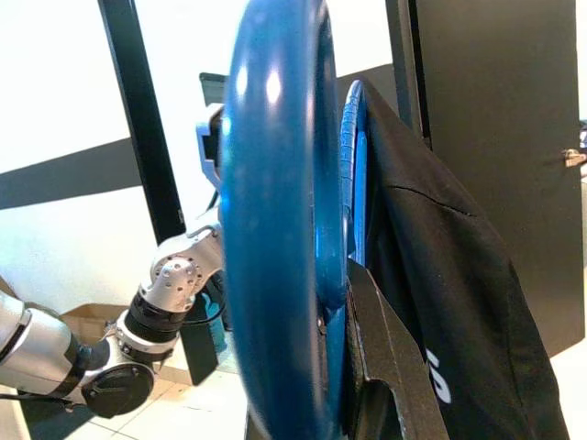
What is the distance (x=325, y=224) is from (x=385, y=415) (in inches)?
1.47

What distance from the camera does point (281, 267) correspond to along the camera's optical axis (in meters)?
0.06

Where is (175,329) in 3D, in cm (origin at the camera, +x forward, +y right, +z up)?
(39.1, -12.5, -12.1)

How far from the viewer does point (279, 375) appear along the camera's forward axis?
0.187 ft

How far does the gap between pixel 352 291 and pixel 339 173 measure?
0.03 meters

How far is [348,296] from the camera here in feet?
0.26

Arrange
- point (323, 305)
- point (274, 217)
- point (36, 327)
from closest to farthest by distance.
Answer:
1. point (274, 217)
2. point (323, 305)
3. point (36, 327)

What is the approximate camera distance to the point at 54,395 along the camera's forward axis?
350mm

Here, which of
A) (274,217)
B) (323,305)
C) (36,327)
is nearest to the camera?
(274,217)

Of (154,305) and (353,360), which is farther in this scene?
(154,305)

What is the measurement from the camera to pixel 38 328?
336mm

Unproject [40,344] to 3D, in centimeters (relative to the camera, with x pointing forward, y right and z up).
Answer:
(33.3, -22.9, -11.7)

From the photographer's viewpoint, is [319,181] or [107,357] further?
[107,357]

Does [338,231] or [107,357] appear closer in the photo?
[338,231]

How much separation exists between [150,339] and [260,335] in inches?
14.50

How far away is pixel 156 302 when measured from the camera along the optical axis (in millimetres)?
370

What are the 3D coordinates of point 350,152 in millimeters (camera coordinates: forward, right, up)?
(122, 19, 21)

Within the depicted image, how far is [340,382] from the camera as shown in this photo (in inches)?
2.69

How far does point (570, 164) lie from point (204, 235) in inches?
41.62

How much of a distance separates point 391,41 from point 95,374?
942mm

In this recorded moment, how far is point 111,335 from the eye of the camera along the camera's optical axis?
0.38 meters

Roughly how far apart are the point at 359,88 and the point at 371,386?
0.11 m

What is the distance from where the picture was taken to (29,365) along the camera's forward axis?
1.082 ft
